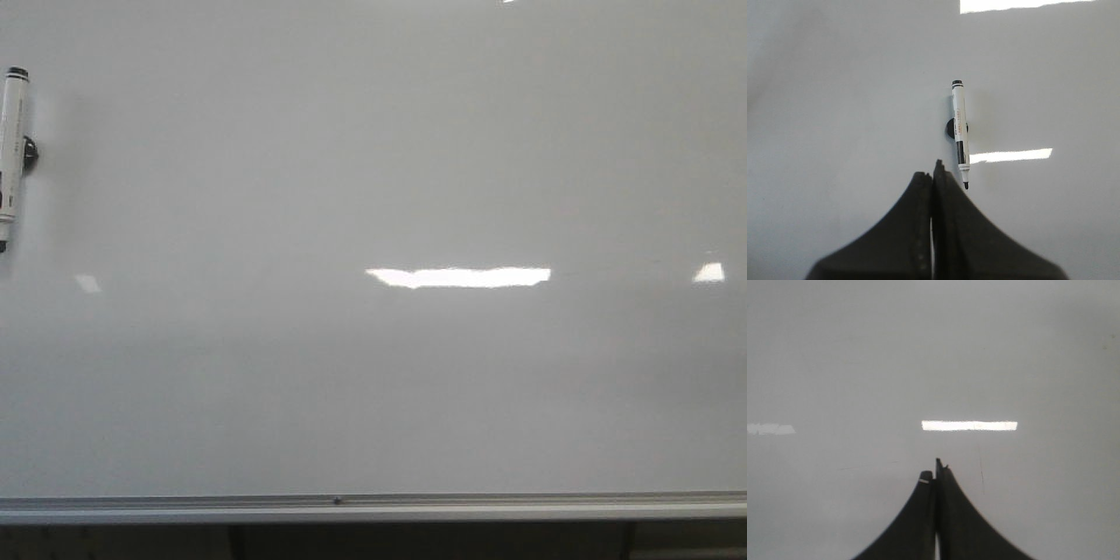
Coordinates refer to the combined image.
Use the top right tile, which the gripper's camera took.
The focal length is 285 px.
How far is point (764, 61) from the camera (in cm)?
40.9
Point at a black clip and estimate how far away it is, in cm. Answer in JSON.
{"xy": [949, 129], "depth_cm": 37.9}
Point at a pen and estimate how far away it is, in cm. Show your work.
Position in the image: (961, 131)
Opposite edges: (956, 80), (965, 188)
Apparent size = √((965 − 956)² + (188 − 80)²) = 108 px
Actual size ≈ 13.8 cm
Distance = focal length × actual size ÷ apparent size = 285 × 13.8 ÷ 108 = 36.4 cm
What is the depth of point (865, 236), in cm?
7.2
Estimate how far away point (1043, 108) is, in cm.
38.7
